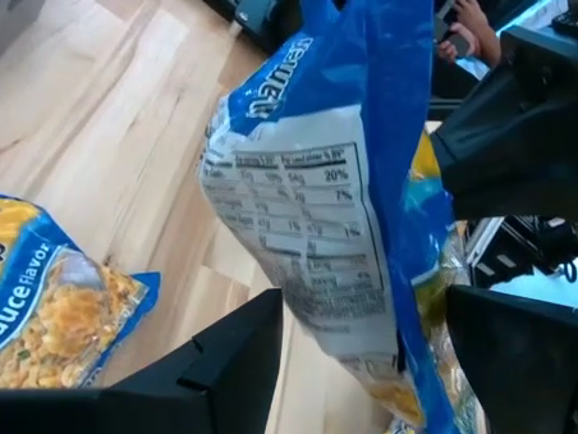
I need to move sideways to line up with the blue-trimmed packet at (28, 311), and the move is 0.153 metres to the left.
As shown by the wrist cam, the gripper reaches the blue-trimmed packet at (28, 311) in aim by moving down.
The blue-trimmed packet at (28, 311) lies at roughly 0.197 metres from the camera.
